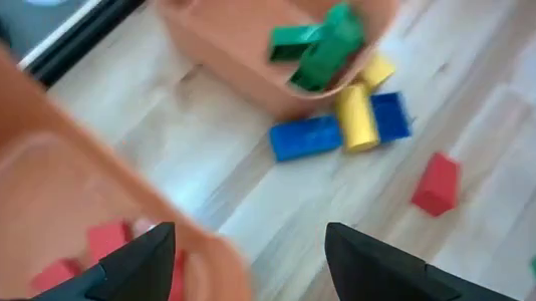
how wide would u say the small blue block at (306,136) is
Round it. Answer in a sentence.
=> To fit around the small blue block at (306,136), the fingers should spread 3 centimeters.
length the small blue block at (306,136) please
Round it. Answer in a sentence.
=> At full length, the small blue block at (306,136) measures close to 7 centimeters.
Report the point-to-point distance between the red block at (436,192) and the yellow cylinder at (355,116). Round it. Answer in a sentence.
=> As the crow flies, the red block at (436,192) to the yellow cylinder at (355,116) is 10 centimeters.
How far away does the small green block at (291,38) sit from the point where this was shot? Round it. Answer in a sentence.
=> The z-distance from the camera to the small green block at (291,38) is 31 centimeters.
